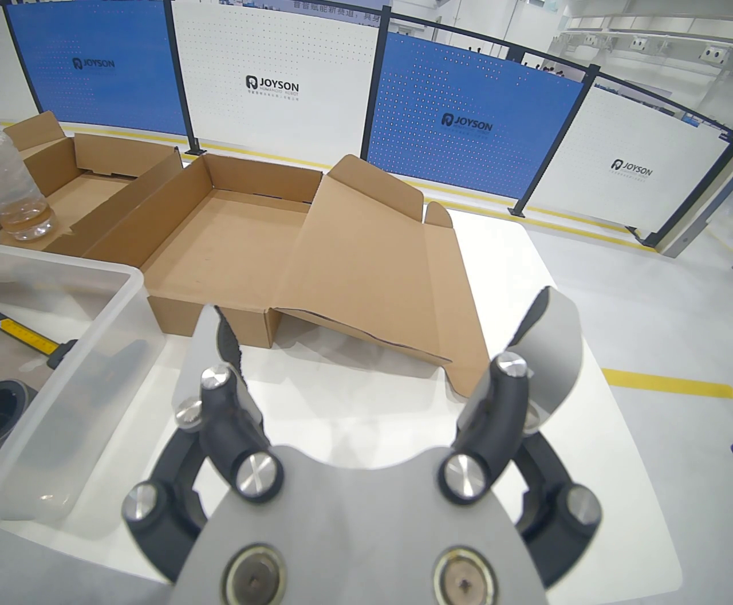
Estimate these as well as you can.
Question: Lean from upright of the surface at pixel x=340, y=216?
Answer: 73°

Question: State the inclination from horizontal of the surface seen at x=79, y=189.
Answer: 0°

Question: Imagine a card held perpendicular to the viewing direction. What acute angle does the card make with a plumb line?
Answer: 49°

